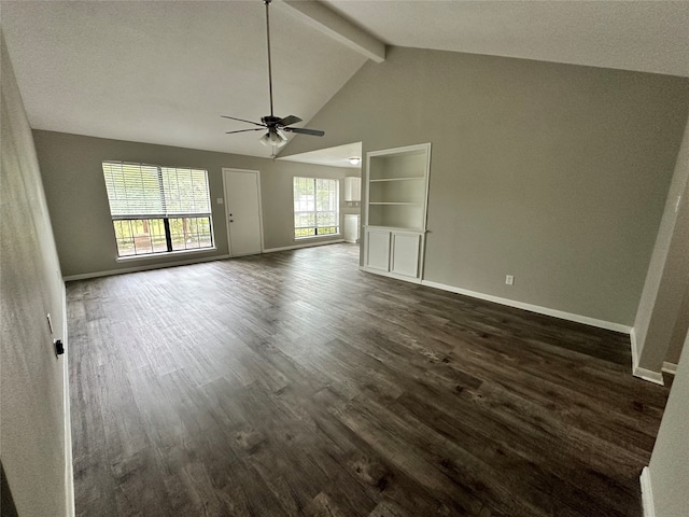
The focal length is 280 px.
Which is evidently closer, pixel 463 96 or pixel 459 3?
pixel 459 3

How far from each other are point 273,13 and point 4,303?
374 cm

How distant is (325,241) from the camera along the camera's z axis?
28.2 feet

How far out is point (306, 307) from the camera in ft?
11.5

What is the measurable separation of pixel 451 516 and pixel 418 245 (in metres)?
3.51

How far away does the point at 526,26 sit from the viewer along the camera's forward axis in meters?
2.37

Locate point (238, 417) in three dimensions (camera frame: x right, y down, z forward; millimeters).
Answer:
(-675, 1011, 1785)

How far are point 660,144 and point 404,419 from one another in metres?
3.29

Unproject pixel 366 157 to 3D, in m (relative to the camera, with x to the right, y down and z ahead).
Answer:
(0.38, -1.73, 4.83)

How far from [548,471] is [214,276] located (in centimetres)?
494

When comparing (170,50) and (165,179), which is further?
(165,179)

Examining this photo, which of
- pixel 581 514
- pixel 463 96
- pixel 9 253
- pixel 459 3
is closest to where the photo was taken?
pixel 9 253

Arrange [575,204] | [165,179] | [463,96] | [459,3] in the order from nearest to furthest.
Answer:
[459,3] < [575,204] < [463,96] < [165,179]

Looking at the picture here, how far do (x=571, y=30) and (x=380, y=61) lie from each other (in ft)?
8.61

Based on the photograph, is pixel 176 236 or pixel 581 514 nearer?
pixel 581 514

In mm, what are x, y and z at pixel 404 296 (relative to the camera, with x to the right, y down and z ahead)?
(837, 535, 3928)

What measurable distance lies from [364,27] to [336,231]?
585 centimetres

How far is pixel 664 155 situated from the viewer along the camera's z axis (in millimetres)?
2518

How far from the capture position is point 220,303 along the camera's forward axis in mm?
3674

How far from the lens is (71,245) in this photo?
4676 mm

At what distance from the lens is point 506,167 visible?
3389 mm

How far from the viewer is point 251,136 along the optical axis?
18.3ft

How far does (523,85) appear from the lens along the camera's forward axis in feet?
10.3
